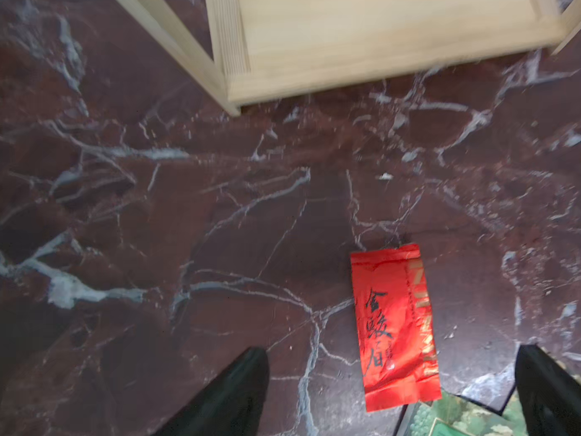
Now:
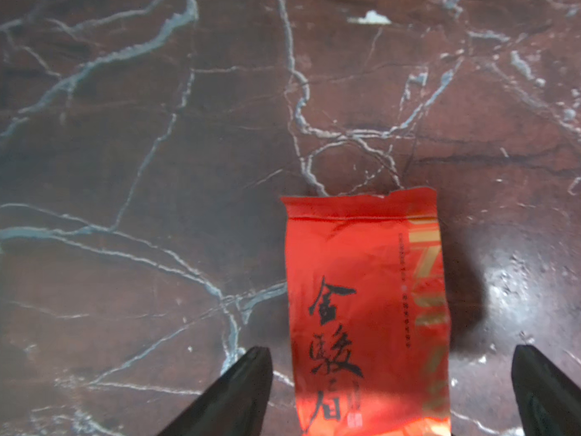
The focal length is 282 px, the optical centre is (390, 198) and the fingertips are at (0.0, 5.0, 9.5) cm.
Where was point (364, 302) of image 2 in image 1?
[391, 298]
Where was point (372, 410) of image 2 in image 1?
[398, 358]
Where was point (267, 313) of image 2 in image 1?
[336, 320]
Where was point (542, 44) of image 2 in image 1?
[455, 183]
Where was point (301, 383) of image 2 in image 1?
[363, 344]
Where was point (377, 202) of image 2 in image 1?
[393, 252]
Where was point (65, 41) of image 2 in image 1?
[247, 191]
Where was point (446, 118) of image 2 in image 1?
[419, 215]
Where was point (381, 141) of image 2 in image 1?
[392, 226]
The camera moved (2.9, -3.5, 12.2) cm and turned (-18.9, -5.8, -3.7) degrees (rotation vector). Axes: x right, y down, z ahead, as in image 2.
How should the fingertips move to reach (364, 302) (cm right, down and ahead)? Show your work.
Same point in image 1: (391, 298)
Lens distortion: small, but non-square pixels can throw off triangulation
Estimated depth ~ 9.7 cm
Right of the camera ~ -0.9 cm
Down from the camera ~ 3.4 cm
From the fingertips = (right, down, depth) - fingertips = (-0.9, 3.4, 9.7) - (0.0, 5.0, 9.5) = (-0.9, -1.6, 0.2) cm
Between the fingers? maybe
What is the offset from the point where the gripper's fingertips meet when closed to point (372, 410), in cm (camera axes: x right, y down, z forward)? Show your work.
Same point in image 1: (398, 358)
Lens distortion: small
Corrected for the turn = (398, 358) rotated by (18.9, 5.8, 3.7) degrees = (418, 253)
Shift in y = 253 - 410 = -157 px
Pixels from centre = 253 - 198 = 55 px
Depth = (focal length * move down - pixels from centre * move ahead) / shift = (282 * (-3.5) - 55 * 12.2) / (-157) = (-987 - 671) / (-157) = -1658 / (-157) = 10.6 cm
Right of the camera ~ -0.7 cm
Down from the camera ~ 7.5 cm
From the fingertips = (right, down, depth) - fingertips = (-0.7, 7.5, 10.6) - (0.0, 5.0, 9.5) = (-0.7, 2.5, 1.1) cm
Between the fingers? no
